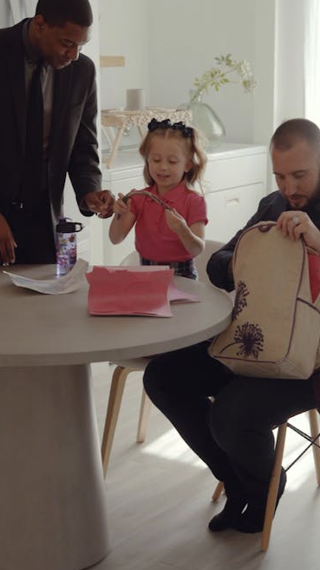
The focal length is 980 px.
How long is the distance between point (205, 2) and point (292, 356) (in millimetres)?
3337

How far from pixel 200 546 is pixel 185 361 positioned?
491 mm

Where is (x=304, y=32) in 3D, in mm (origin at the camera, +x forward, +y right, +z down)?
(4674, 691, -1202)

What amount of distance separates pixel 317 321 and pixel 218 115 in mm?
3001

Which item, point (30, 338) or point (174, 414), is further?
point (174, 414)

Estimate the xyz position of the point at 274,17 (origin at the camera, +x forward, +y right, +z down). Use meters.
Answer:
(4.80, 0.56, -1.31)

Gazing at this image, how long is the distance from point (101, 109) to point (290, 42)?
100 centimetres

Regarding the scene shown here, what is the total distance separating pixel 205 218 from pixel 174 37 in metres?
2.59

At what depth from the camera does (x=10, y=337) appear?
209 centimetres

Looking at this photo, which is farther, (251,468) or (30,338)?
(251,468)

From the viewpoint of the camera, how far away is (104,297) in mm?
2304

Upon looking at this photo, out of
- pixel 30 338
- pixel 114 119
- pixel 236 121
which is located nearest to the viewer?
pixel 30 338

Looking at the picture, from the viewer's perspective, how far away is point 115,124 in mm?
4391

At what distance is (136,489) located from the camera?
9.68 ft

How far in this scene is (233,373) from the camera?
254 centimetres

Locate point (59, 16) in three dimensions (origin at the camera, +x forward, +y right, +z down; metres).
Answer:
(2.66, -0.28, -0.73)

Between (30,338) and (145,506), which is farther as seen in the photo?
(145,506)

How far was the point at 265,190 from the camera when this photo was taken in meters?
5.11

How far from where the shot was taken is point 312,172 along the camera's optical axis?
249 cm

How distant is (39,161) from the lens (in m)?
2.91

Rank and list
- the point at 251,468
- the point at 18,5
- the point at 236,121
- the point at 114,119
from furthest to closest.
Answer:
1. the point at 236,121
2. the point at 114,119
3. the point at 18,5
4. the point at 251,468

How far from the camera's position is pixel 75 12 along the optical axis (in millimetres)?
2665

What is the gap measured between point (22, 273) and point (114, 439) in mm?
895
